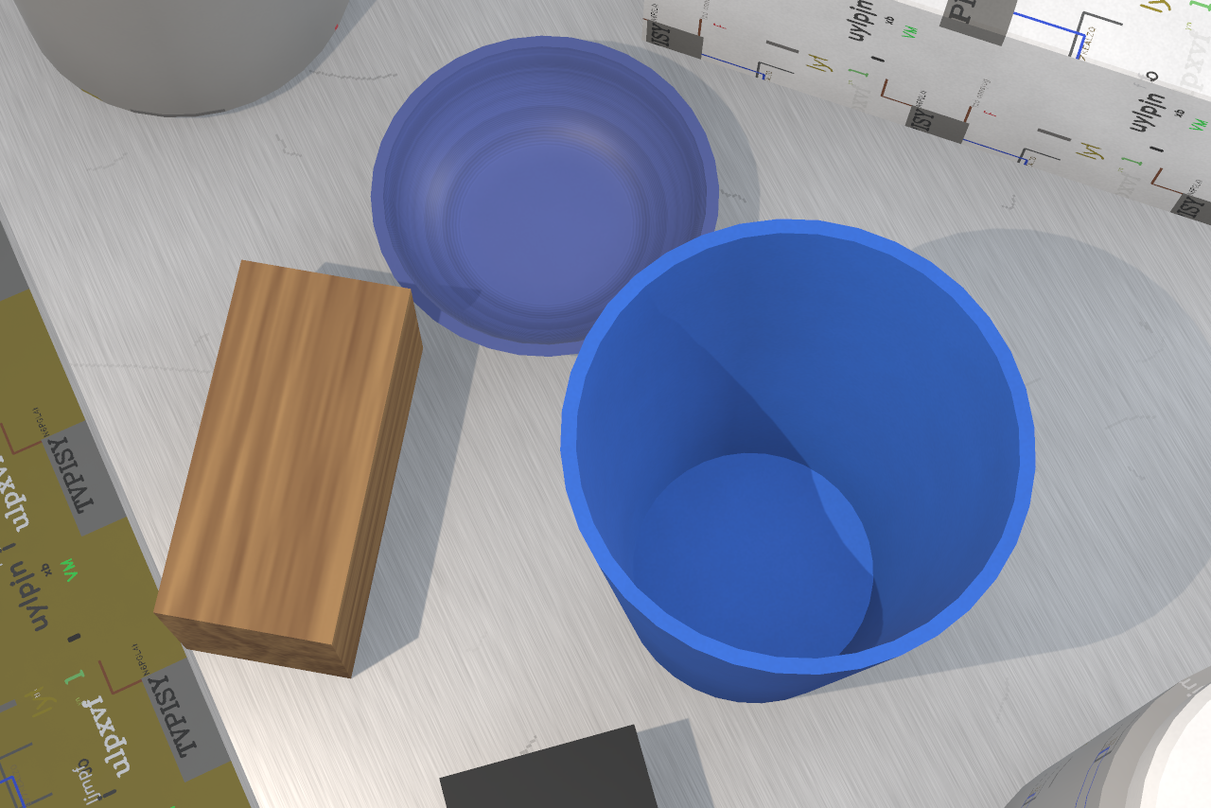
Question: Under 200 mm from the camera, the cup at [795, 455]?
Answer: nope

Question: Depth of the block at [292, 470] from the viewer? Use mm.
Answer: 465 mm

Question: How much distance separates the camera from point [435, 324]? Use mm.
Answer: 520 mm

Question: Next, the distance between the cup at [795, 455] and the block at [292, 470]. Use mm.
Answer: 121 mm

